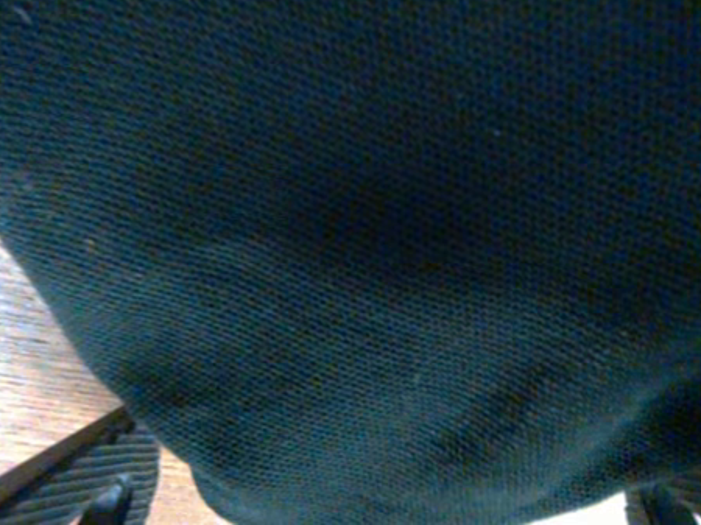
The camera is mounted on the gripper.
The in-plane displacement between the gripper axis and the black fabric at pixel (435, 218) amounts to 0.01 meters to the right and 0.05 meters up.
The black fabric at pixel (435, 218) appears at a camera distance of 0.06 meters.
